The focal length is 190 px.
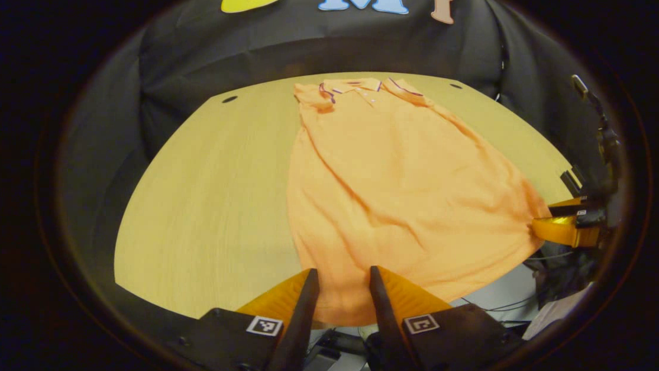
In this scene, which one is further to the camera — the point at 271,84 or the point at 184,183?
the point at 271,84

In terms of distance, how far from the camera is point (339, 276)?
0.147m

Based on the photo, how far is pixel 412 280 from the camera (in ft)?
0.442

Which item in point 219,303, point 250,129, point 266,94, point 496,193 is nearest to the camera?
point 219,303

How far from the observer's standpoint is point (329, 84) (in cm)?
48.0

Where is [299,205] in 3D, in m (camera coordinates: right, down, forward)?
(-0.034, 0.024, 0.206)

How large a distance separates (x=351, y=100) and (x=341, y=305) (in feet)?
1.435

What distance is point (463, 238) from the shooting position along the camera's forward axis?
15.5 cm

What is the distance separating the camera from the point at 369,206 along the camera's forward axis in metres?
0.194

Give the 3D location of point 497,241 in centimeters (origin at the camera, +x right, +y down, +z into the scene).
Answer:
(19.1, 7.3, 14.2)

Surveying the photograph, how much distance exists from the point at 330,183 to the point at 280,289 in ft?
0.495

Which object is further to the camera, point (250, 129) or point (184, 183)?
point (250, 129)

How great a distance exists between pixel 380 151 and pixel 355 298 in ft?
0.705

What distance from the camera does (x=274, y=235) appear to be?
0.180 meters

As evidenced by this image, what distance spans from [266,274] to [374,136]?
26.5 centimetres

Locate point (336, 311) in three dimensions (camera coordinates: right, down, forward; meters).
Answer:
(0.004, 0.117, 0.123)

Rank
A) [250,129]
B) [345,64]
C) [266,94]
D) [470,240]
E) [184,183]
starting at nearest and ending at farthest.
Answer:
[470,240] → [184,183] → [250,129] → [266,94] → [345,64]

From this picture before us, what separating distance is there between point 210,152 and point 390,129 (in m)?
0.332

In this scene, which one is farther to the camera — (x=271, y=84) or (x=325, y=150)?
(x=271, y=84)

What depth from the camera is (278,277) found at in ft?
0.487

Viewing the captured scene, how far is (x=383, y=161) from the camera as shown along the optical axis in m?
0.246

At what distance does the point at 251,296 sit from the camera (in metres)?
0.133

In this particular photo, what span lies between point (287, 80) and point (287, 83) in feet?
0.172
